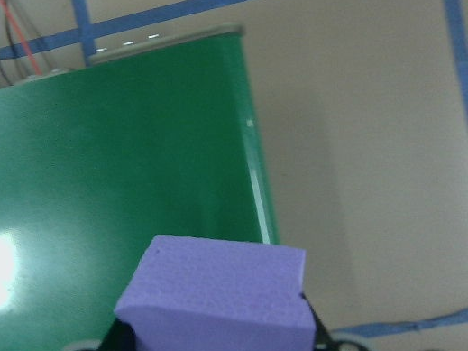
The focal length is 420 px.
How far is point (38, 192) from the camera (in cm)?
23.6
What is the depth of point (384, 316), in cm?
29.1
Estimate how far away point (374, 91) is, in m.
0.28
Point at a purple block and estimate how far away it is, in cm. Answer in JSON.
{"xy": [214, 308], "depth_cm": 12.5}
